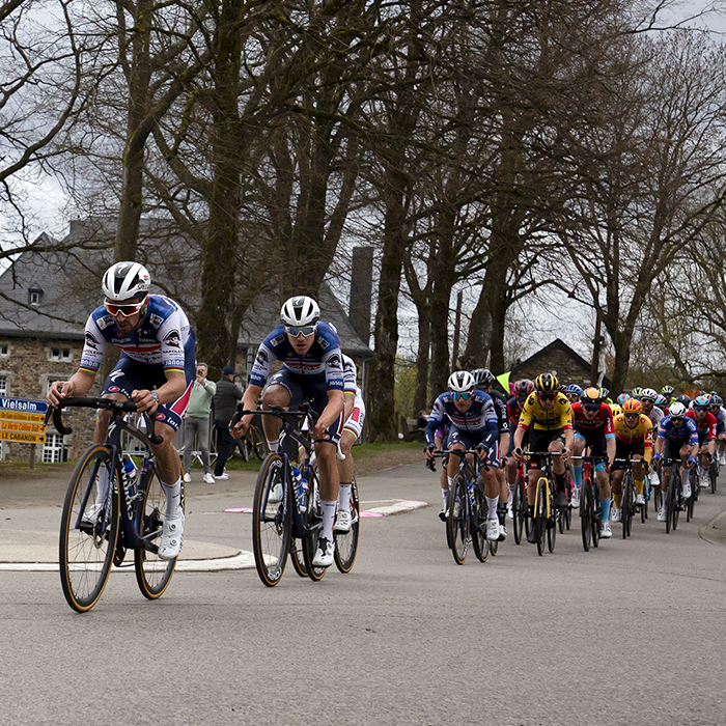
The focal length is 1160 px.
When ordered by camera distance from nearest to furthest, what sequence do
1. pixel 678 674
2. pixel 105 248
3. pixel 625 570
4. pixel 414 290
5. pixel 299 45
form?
pixel 678 674 < pixel 625 570 < pixel 299 45 < pixel 105 248 < pixel 414 290

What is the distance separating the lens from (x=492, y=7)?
20625mm

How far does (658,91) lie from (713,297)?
1795 cm

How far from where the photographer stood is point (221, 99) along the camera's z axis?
69.3 ft

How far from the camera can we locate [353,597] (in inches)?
297

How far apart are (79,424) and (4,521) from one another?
37.5 m

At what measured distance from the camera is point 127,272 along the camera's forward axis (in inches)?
251

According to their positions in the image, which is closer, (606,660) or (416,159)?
(606,660)

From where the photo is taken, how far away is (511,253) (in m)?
28.5

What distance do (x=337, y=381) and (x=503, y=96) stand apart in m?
13.7

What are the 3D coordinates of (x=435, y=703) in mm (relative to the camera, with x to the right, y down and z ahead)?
(286, 1353, 4613)

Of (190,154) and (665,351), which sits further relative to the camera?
(665,351)

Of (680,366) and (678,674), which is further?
(680,366)

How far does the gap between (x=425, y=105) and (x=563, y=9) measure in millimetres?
3121

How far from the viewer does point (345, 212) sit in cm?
2652

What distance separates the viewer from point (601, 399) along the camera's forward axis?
14750 mm

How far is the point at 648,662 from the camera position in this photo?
225 inches

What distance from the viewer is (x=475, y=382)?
12.2m

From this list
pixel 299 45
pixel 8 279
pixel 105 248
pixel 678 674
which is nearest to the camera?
pixel 678 674

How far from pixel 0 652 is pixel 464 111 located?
1805 centimetres

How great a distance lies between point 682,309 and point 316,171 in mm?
31499

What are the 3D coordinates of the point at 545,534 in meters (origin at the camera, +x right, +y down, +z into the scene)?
(2.04, 1.92, 13.00)

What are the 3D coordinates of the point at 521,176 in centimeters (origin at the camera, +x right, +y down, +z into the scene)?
(337, -397, 2473)
